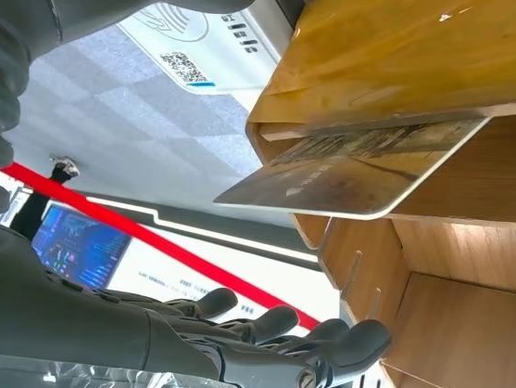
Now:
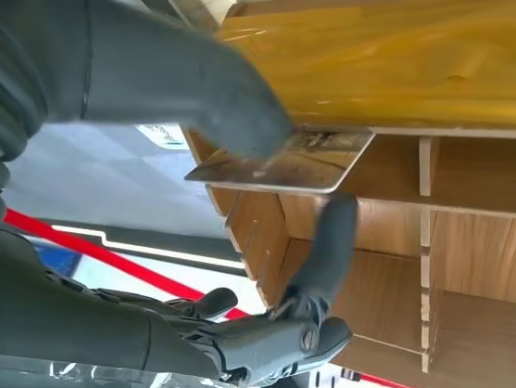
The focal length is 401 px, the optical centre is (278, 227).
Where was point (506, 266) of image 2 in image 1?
out of view
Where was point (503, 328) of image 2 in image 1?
out of view
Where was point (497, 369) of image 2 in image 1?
out of view
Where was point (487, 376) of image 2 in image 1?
out of view
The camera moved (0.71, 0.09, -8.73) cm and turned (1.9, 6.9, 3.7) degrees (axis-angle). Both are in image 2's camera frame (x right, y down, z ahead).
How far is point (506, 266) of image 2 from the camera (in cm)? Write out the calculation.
Same point in image 1: out of view, so can't triangulate
Depth ≈ 22.5 cm
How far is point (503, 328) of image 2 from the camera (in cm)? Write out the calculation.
Same point in image 1: out of view, so can't triangulate
Depth ≈ 23.9 cm
